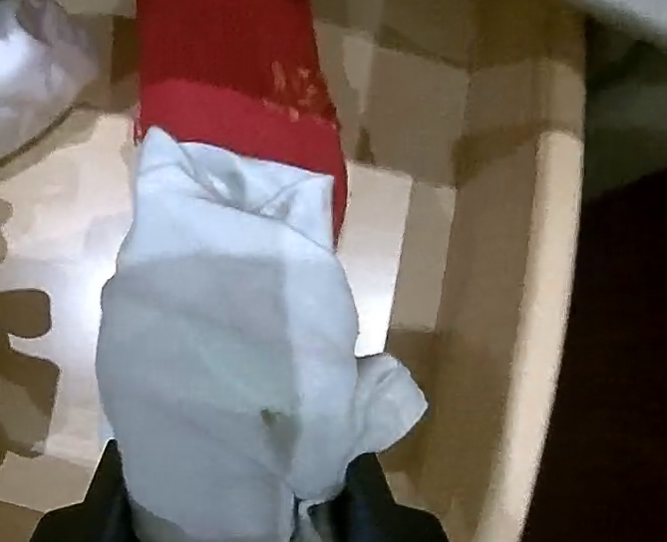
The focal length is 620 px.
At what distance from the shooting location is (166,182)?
119 mm

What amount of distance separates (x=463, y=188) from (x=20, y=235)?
19.8 cm

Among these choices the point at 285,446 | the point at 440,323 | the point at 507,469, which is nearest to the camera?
the point at 285,446

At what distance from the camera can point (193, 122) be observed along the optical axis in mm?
211

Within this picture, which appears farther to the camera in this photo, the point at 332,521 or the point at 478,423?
the point at 478,423

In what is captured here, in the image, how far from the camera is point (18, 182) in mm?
241

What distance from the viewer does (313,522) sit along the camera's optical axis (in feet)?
0.352

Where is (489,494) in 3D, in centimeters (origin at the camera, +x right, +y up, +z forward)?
(5.4, -7.3, 19.1)

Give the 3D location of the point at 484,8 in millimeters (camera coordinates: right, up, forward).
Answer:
(78, 129, 279)

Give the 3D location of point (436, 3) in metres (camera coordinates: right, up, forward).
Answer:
(0.055, 0.134, 0.287)

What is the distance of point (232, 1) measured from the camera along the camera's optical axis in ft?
0.741

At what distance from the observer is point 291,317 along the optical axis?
113 millimetres

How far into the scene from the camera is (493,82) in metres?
0.258

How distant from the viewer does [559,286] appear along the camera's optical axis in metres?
0.200

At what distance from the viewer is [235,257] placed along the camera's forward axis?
11.4 centimetres

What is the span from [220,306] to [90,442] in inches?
6.86

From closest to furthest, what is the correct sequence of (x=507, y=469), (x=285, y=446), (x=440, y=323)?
(x=285, y=446) < (x=507, y=469) < (x=440, y=323)

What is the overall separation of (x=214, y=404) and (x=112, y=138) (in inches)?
7.34

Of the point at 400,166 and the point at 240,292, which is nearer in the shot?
the point at 240,292

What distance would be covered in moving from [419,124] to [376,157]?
0.028m

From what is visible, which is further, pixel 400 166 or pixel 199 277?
pixel 400 166

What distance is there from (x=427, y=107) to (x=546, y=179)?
9.7 centimetres

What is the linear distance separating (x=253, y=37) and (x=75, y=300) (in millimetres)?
133
